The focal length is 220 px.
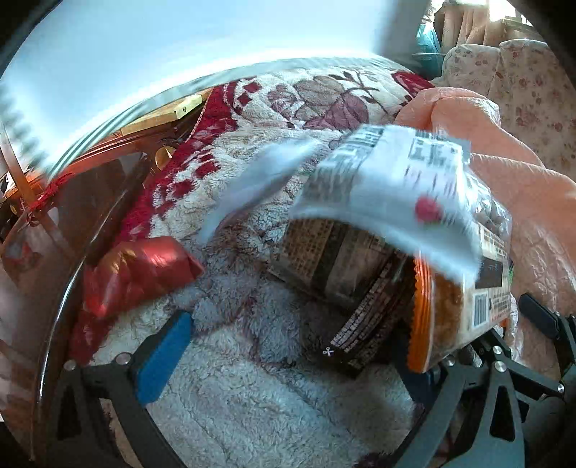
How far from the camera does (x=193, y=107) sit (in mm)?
421

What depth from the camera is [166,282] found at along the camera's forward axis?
0.103 m

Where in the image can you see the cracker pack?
(457,310)

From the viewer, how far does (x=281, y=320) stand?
0.103 metres

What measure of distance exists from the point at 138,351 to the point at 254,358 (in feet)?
0.174

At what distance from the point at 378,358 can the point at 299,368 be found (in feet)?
0.132

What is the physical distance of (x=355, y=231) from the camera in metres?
0.091

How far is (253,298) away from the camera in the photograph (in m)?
0.110

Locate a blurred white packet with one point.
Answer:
[389,194]

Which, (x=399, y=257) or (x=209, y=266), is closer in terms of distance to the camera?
(x=399, y=257)

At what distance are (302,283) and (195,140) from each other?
29.4 cm

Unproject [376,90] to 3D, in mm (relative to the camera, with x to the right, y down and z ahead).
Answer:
(167, -287, 302)

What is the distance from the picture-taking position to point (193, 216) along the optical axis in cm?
16.3

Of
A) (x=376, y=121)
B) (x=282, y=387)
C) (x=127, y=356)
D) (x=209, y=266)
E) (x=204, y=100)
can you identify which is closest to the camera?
(x=127, y=356)

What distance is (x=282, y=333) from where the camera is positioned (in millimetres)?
99

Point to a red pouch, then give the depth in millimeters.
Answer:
(140, 274), 94 millimeters

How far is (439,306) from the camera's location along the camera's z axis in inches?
2.46

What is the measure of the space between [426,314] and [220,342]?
92mm

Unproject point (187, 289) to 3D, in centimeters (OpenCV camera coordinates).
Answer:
(-5.4, 2.4, 11.3)

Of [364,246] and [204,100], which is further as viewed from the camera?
[204,100]
